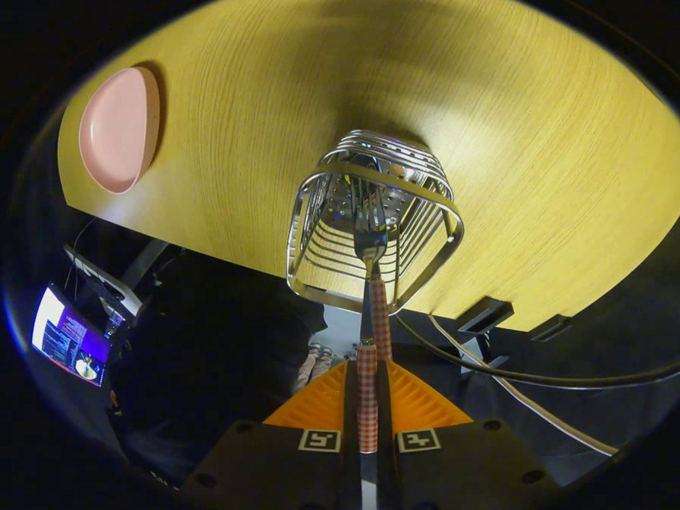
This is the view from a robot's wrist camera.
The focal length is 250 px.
> Can you tell how far the surface at (570, 323) is from the camera?
1: 16.0 centimeters
2: 9.4 centimeters
3: 27.5 centimeters
3
> Can you tell how far the surface at (246, 111) is from the camera?
1: 22.2 centimeters
2: 31.2 centimeters
3: 15.9 centimeters
3
> Can you tell how far the yellow wooden table at (523, 137) is from the camera?
1: 6.5 centimeters
2: 12.6 centimeters
2
> Can you tell how far the surface at (481, 94) is from the camera?
1: 18.8 centimeters
2: 31.4 centimeters
3: 11.2 centimeters
3
